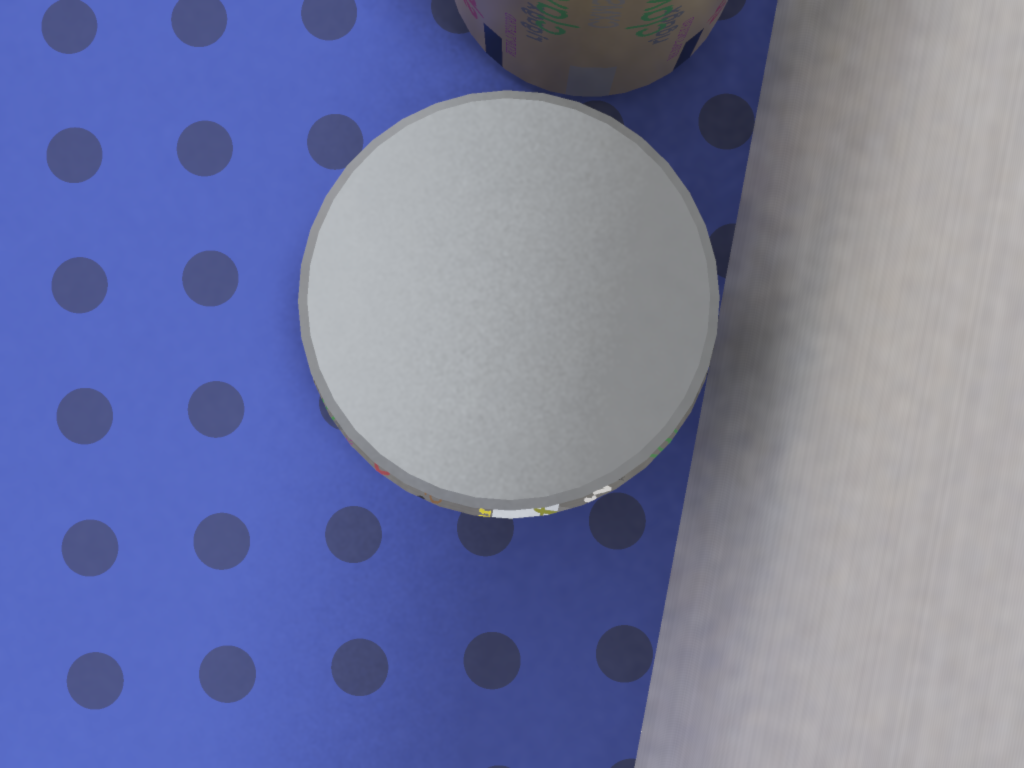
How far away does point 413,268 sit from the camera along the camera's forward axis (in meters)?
0.176

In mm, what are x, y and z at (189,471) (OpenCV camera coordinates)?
(-85, 23, 270)

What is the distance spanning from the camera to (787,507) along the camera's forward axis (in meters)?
0.173

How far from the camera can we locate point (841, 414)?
154 millimetres

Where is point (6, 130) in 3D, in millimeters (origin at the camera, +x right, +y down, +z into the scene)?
(-135, -68, 273)

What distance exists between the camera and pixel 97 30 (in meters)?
0.274

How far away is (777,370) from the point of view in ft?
0.648

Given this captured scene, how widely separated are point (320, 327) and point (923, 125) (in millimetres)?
99

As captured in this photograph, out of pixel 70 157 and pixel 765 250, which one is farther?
pixel 70 157

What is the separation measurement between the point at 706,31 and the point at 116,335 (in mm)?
172

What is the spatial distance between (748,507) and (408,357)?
74mm

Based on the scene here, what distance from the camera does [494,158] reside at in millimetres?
176

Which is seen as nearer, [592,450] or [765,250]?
[592,450]

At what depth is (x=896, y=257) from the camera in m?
0.143

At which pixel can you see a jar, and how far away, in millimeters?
(508, 304), 175 millimeters

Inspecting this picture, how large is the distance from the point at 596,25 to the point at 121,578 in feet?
0.601

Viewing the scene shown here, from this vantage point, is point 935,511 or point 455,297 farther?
point 455,297

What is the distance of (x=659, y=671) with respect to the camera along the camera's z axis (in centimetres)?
25.9
